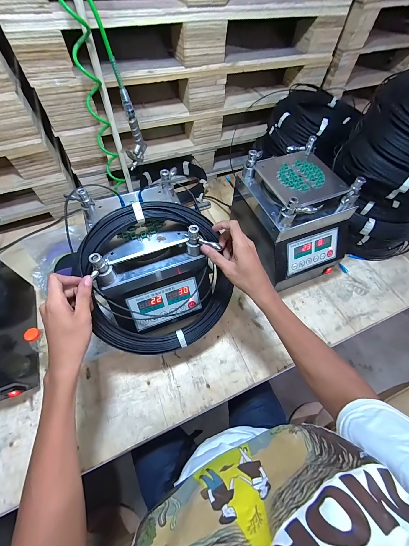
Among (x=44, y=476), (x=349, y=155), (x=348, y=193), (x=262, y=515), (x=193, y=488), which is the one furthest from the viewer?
(x=349, y=155)

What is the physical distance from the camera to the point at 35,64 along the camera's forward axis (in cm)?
57.2

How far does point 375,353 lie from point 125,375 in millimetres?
1507

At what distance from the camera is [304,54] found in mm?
813

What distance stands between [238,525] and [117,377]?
0.42m

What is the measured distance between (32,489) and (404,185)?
2.768ft

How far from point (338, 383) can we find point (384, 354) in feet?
4.61

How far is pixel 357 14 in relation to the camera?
0.76 meters

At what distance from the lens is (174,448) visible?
564mm

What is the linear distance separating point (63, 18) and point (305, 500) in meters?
0.96

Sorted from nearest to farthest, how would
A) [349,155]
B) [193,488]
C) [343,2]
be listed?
1. [193,488]
2. [349,155]
3. [343,2]

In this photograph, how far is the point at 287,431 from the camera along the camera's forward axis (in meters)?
0.34

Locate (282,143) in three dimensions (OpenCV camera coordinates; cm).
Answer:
(27.4, -45.6, 79.3)

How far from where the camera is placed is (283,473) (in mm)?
271

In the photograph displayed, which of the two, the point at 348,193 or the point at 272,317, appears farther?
the point at 348,193

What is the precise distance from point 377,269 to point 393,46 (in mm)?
1019

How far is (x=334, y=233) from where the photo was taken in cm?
58.0

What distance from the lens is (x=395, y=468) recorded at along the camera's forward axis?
22.4cm

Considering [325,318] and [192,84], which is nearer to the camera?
[325,318]

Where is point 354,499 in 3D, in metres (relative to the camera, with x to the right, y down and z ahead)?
(0.125, 0.189, 0.189)

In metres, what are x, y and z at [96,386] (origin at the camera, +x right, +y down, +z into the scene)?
(-0.262, 0.274, 0.547)

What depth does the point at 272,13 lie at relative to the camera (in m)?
0.66

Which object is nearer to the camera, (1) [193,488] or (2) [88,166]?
(1) [193,488]
